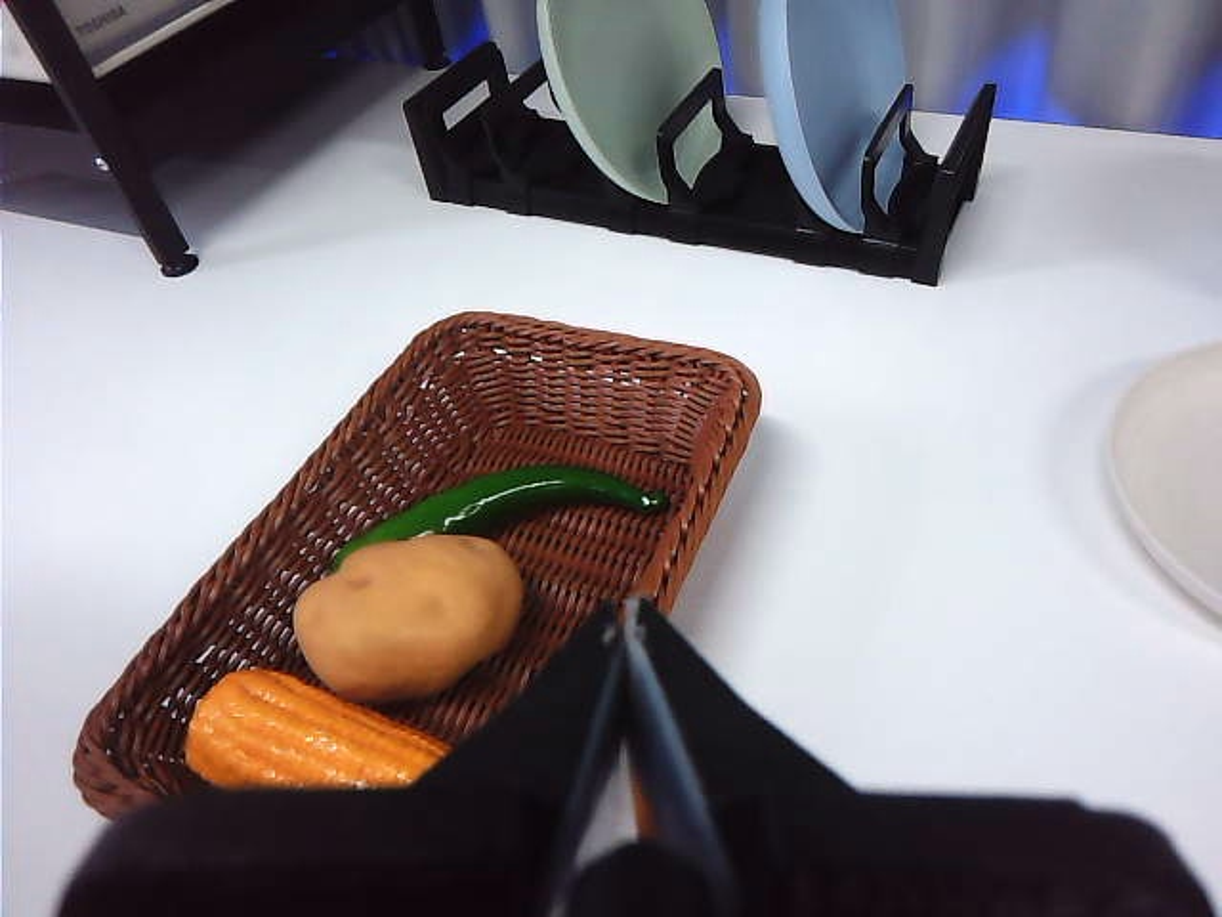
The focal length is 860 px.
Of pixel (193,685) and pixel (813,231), pixel (193,685) is higher.
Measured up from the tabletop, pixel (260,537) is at 65 millimetres.
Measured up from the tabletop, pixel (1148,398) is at 23 millimetres.
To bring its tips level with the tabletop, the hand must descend 244 millimetres.
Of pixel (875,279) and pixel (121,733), pixel (121,733) is higher.
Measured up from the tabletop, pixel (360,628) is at 73 millimetres.
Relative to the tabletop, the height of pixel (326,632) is 71 millimetres.
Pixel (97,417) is 0 millimetres above the tabletop.
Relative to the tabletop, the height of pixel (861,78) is 91 millimetres.
